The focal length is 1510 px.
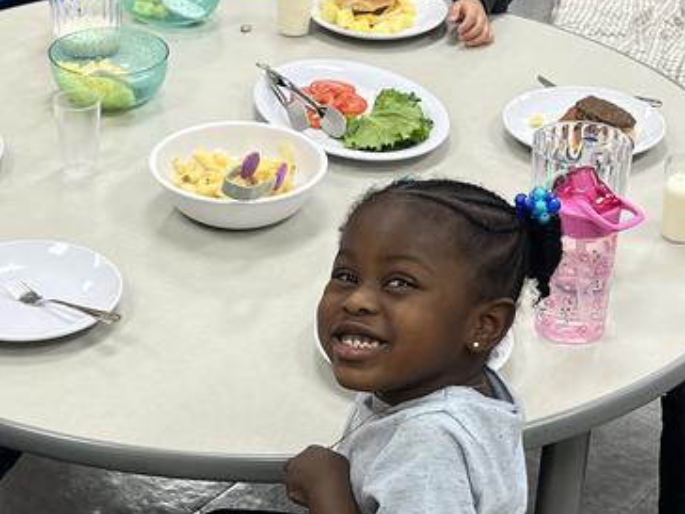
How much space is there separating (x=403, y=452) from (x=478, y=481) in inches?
3.0

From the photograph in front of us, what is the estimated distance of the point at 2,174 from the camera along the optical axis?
2.02 meters

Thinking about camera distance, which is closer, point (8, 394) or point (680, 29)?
point (8, 394)

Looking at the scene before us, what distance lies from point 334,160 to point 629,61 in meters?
0.58

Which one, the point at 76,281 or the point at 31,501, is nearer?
the point at 76,281

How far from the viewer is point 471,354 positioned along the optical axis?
1483 millimetres

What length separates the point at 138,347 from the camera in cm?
169

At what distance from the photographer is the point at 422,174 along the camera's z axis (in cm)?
204

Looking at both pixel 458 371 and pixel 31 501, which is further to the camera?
pixel 31 501

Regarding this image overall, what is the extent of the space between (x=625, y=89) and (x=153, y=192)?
76cm

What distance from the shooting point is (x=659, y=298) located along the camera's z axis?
181 cm

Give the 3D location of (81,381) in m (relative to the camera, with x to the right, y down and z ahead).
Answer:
(-0.28, 0.13, 1.63)

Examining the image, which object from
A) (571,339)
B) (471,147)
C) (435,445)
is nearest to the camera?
(435,445)

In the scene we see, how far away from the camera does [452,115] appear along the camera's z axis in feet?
7.24

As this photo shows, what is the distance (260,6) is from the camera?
2568 millimetres

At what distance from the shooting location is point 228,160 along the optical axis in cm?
199

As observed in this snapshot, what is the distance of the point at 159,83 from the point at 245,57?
21 centimetres

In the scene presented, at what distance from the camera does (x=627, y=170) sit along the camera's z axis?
1926 mm

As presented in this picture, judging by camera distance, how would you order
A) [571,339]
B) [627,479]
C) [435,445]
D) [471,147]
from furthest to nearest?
[627,479] > [471,147] > [571,339] > [435,445]

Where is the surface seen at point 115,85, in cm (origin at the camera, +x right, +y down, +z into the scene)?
(-32, -24, 213)

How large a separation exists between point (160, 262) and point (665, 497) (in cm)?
84

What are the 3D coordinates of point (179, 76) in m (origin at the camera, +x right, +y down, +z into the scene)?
(-0.25, -0.28, 2.30)

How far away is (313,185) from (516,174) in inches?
12.3
